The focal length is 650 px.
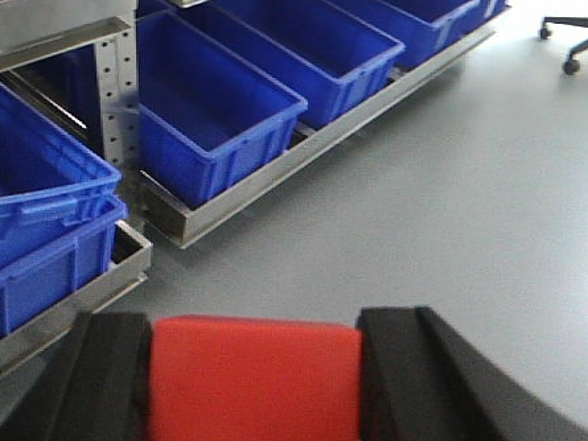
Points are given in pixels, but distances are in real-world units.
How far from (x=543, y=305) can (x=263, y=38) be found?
3.041 ft

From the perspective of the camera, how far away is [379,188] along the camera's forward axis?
1.895 meters

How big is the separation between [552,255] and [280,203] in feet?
2.323

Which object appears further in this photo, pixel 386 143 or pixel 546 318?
pixel 386 143

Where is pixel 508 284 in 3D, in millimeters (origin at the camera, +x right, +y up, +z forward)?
(512, -152, 1627)

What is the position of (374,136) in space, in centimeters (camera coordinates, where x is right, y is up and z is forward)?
(26.2, 27.4, 212.8)

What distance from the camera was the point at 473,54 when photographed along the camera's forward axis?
8.953ft

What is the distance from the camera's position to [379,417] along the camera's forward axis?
97mm

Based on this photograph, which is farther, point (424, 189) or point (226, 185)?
point (424, 189)

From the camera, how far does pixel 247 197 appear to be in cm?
149.9

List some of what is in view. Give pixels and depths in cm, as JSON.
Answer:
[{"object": "red cube", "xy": [251, 398], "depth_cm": 10.3}]

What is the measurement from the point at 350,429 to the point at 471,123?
2258 millimetres

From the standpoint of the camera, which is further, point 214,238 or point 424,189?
point 424,189

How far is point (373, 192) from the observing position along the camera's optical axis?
1874mm

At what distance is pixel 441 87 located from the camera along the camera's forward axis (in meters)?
2.455

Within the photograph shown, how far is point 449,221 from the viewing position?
71.02 inches

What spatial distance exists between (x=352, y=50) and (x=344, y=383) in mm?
1828

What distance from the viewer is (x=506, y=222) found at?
1.826 metres
